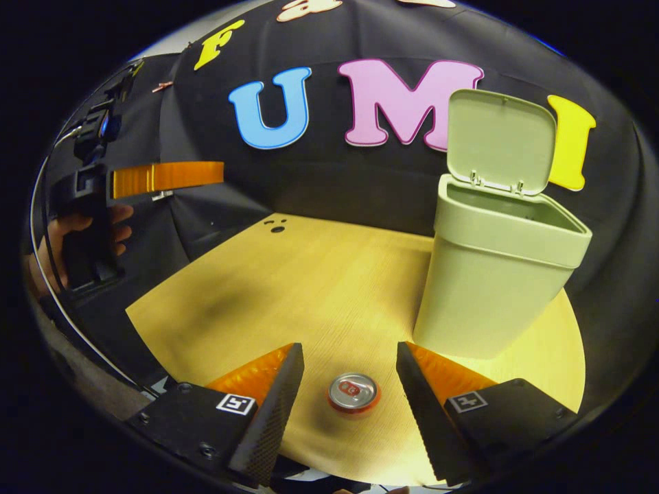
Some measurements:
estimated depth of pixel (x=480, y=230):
18.2 cm.
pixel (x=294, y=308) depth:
45.8 cm.
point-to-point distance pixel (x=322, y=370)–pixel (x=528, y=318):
33.4 cm.
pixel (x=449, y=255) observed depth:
22.5 cm.
